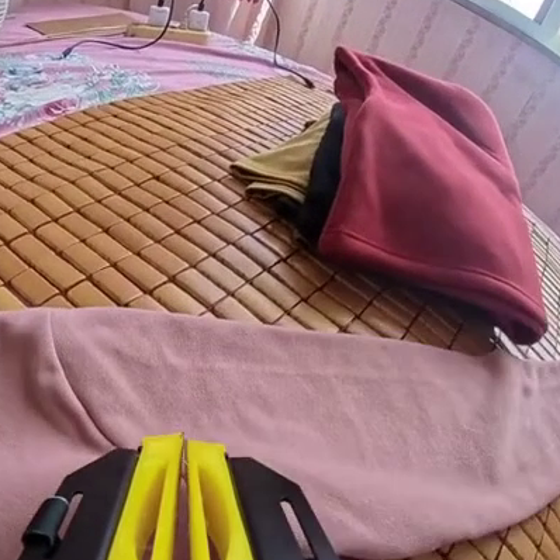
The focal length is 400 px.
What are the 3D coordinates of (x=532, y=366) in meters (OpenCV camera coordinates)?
(0.277, 0.068, 0.391)

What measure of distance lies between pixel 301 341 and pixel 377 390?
66 millimetres

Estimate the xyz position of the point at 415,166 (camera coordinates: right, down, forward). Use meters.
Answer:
(0.122, -0.107, 0.361)

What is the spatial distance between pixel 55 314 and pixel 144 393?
0.073 metres

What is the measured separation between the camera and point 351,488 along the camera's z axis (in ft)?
0.712

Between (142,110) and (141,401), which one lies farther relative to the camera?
(142,110)

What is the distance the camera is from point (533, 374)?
1.255 feet

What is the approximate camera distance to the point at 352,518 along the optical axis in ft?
0.663

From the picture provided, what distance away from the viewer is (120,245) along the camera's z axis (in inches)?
12.17

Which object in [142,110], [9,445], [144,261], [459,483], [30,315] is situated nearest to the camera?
[9,445]

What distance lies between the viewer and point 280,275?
0.338 m

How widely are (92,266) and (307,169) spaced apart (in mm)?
244

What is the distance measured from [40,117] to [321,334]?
1.491 feet

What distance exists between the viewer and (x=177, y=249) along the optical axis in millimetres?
324

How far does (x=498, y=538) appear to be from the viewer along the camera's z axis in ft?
0.755

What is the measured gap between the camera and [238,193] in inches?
16.28

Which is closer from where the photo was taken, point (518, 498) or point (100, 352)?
point (100, 352)

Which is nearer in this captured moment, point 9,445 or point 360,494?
point 9,445

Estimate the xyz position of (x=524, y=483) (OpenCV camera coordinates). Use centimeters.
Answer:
(21.5, 14.4, 27.6)

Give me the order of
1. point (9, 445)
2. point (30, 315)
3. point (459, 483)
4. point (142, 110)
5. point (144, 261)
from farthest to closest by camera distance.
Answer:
point (142, 110) > point (144, 261) > point (459, 483) > point (30, 315) > point (9, 445)

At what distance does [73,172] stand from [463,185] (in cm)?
37.0

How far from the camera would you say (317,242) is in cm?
36.3

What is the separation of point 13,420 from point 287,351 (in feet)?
0.587
